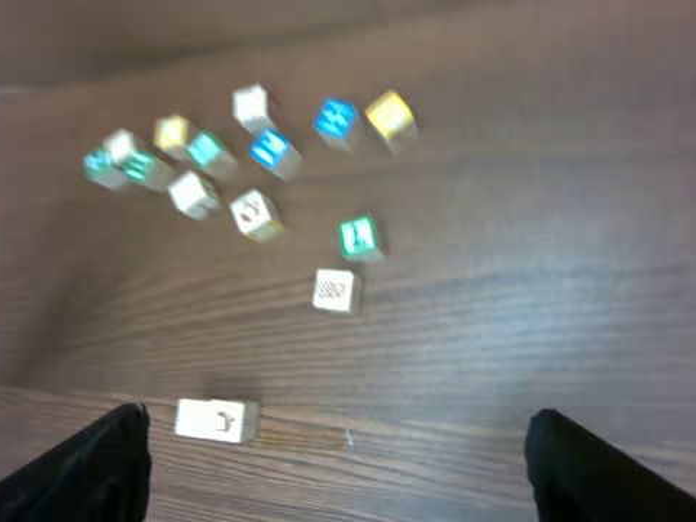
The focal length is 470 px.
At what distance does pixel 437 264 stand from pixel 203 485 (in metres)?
0.276

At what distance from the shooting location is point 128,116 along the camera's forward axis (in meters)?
0.547

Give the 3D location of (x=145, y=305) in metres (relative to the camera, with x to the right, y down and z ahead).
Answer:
(-0.203, 0.045, 0.473)

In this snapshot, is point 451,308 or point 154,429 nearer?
point 451,308

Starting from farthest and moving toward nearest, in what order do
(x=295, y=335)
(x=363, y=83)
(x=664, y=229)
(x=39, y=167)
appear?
(x=39, y=167), (x=363, y=83), (x=295, y=335), (x=664, y=229)

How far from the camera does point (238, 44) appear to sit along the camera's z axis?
20.34 inches

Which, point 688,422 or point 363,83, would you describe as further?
point 363,83

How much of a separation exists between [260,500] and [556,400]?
24.8cm

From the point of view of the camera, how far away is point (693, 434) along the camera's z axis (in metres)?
0.303

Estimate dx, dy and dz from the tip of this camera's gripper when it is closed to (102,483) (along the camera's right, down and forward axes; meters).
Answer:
(-0.039, 0.000, -0.022)

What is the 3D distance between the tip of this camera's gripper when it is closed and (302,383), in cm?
31.5

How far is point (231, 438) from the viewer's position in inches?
14.82

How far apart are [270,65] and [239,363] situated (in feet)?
1.005

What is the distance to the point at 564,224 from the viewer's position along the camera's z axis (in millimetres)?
360

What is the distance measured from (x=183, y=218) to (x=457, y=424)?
329 millimetres

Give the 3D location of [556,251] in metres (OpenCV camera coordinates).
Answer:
(0.159, -0.007, 0.357)

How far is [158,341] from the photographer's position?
0.457 m

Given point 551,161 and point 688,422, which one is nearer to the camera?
point 688,422

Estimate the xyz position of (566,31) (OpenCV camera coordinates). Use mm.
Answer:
(186, -196, 397)

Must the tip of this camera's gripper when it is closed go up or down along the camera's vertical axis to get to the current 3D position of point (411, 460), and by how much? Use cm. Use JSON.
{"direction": "down", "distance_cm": 11.7}

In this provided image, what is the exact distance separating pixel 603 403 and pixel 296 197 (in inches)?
11.87

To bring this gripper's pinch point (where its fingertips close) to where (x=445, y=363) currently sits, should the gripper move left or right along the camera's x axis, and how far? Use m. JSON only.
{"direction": "right", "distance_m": 0.076}

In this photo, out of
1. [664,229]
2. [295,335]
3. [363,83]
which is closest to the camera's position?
[664,229]

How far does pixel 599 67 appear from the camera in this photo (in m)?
0.380

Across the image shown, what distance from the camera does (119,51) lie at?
55.3 centimetres

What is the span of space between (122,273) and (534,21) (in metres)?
0.466

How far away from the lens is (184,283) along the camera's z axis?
463mm
